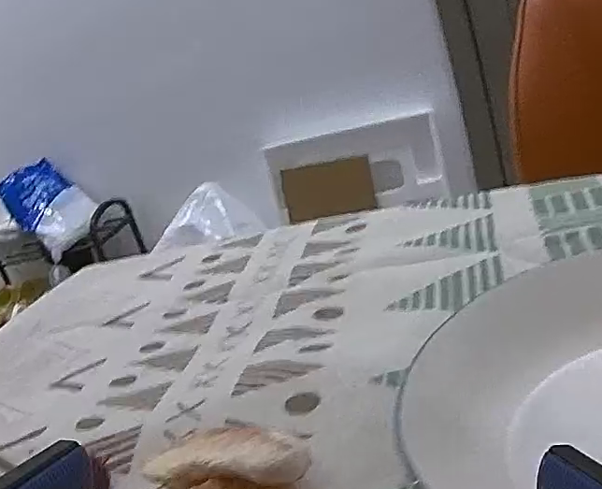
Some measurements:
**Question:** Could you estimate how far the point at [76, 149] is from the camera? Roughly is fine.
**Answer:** Estimated at 81 in.

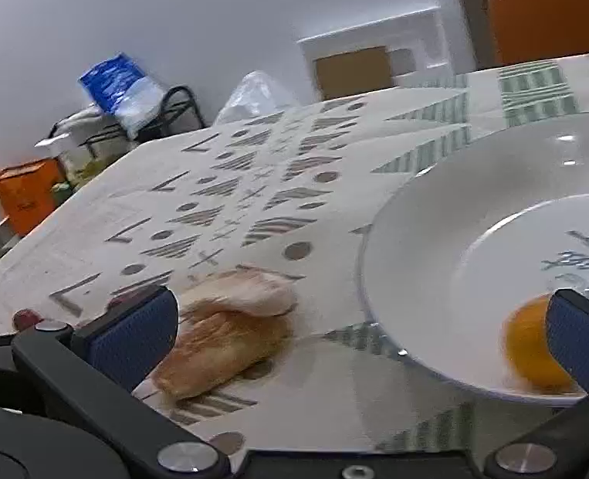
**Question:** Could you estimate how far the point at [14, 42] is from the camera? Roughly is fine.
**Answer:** Estimated at 87 in.

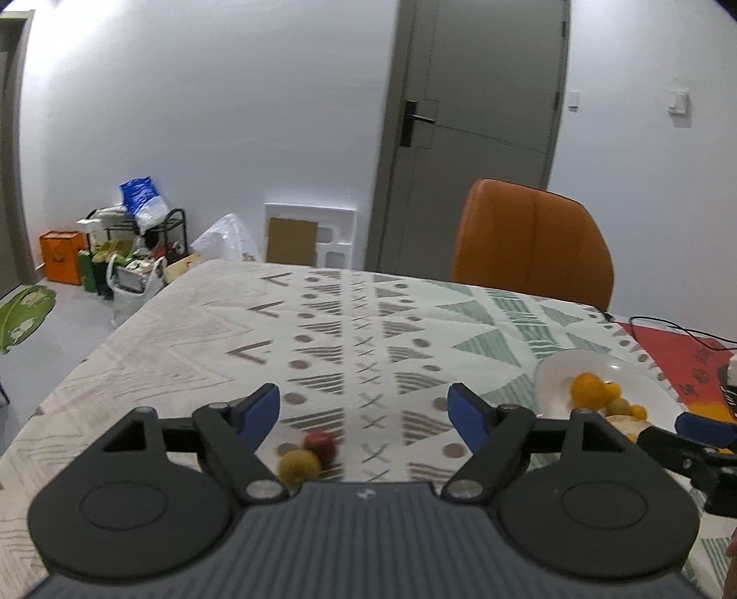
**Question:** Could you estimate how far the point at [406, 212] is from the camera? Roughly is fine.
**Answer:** Estimated at 65 in.

